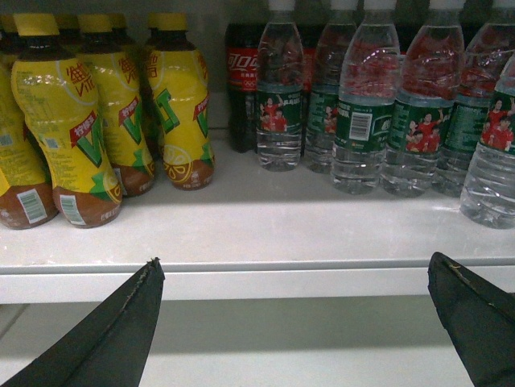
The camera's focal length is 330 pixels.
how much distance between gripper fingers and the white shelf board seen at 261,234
0.251 metres
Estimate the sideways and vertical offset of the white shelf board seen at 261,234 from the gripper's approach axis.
0.010 metres left, 0.139 metres down
